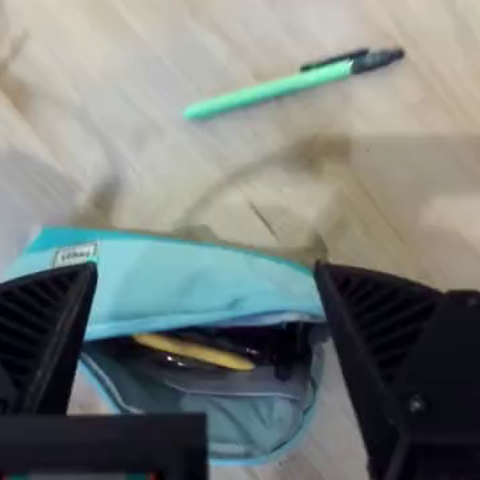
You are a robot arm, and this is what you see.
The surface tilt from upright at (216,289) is 36 degrees.
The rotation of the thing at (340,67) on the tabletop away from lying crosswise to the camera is 14 degrees.
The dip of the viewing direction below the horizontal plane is 79 degrees.
